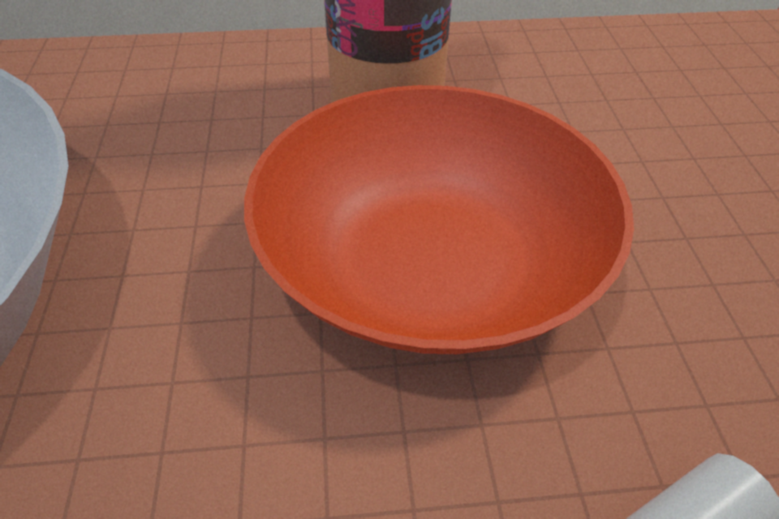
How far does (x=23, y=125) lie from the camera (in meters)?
0.27

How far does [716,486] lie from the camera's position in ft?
0.58

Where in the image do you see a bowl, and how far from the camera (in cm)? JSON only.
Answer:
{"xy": [438, 218], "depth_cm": 27.8}

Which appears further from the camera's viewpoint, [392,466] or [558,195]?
[558,195]

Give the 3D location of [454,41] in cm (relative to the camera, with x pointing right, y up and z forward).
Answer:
(3.9, 13.2, 38.9)

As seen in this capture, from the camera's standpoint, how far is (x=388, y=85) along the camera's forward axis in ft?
1.00

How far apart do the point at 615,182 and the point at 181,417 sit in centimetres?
17.8

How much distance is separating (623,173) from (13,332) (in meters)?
0.26

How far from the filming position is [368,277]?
0.26 metres

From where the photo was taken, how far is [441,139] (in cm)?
29.1

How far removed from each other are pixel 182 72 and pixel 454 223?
0.19 m

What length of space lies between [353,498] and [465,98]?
175 mm

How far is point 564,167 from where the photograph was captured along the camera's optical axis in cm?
26.7

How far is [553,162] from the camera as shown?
0.27 meters

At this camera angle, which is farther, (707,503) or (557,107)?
(557,107)

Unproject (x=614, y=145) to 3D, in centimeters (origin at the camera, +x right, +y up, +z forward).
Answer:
(11.2, 5.7, 32.1)

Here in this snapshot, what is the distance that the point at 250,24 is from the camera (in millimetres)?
750

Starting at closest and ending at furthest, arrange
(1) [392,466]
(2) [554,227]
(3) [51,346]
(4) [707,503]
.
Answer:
(4) [707,503], (1) [392,466], (3) [51,346], (2) [554,227]
